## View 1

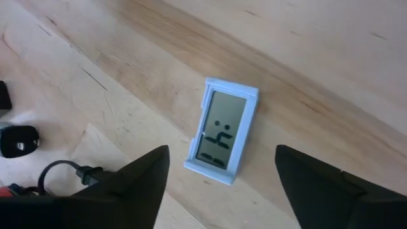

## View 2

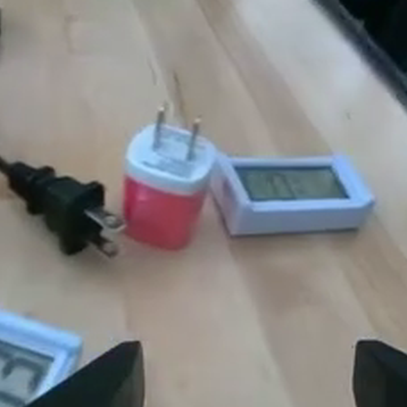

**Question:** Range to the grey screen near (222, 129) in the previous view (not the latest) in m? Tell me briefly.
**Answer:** The depth is 0.133 metres.

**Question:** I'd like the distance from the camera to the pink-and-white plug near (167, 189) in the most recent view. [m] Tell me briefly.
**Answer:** I'd estimate 0.197 metres.

